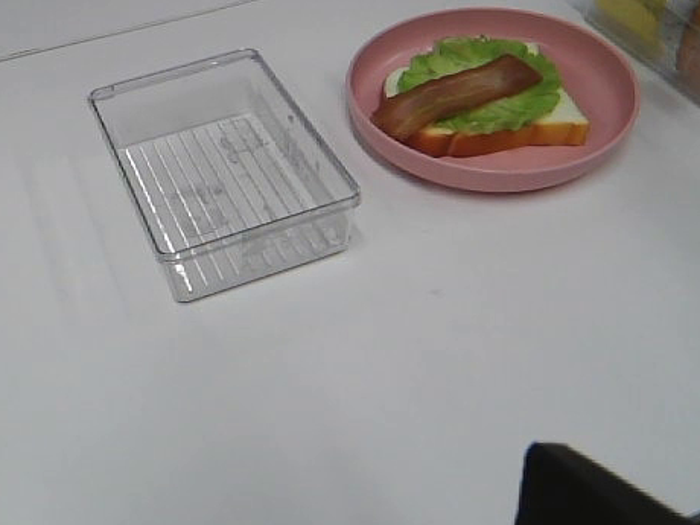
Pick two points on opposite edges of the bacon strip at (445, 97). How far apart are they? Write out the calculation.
True span ≈ 12.3 cm
Edges: (377, 127), (526, 64)
Span in pixels = √((526 - 377)² + (127 - 64)²) = 162 px
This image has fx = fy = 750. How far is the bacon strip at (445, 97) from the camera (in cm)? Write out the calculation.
Distance from the camera = focal length × true span / span in pixels = 750 × 12.3 / 162 = 56.9 cm
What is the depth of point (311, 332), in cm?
45.6
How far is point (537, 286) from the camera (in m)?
0.470
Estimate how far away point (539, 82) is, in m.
0.559
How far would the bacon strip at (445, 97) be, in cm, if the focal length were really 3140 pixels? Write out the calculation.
Distance from the camera = focal length × true span / span in pixels = 3140 × 12.3 / 162 = 238.4 cm
